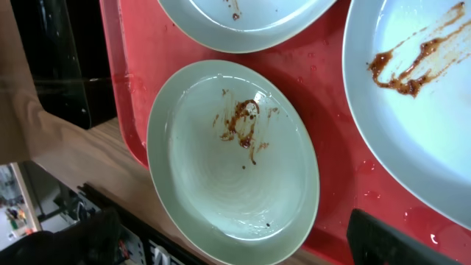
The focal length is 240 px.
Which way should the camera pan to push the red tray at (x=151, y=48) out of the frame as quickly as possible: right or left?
right
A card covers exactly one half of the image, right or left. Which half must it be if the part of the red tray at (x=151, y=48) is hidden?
left
